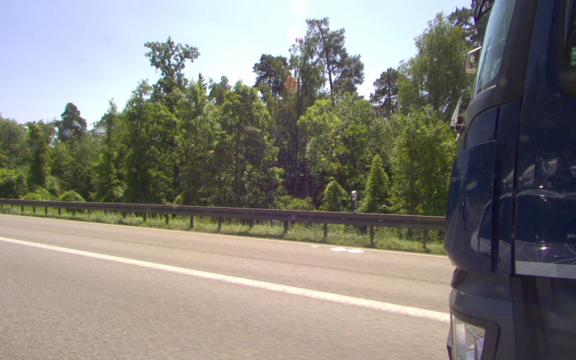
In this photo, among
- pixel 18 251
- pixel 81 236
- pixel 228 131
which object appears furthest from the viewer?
pixel 228 131

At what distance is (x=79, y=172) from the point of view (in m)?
47.3

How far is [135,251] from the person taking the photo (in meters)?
7.99

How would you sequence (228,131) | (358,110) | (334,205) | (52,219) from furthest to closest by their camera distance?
(358,110)
(228,131)
(334,205)
(52,219)

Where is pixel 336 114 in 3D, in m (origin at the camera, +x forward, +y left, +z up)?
(28.56, -3.96, 5.19)

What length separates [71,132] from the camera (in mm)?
75829

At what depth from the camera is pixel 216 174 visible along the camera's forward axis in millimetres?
30660

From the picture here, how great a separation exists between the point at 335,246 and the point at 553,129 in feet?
25.0

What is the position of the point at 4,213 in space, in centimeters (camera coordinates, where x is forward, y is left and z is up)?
(1832, 1517, -173)

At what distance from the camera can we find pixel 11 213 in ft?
61.1

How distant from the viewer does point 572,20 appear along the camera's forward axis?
130 cm

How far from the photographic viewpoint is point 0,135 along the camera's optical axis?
52.0 metres

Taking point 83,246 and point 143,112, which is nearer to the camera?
point 83,246

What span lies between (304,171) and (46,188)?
30.1m

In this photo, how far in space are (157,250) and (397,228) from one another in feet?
19.0

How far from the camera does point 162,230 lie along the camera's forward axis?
11.7 metres

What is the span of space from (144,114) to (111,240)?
22.2 m

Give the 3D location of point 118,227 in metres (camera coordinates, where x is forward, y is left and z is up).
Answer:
(12.52, 6.18, -1.66)

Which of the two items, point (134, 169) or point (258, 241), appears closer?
point (258, 241)

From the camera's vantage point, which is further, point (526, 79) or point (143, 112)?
point (143, 112)

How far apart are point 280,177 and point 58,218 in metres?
18.3

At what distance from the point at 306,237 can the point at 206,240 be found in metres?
2.77

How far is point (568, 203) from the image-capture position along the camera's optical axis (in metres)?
1.31
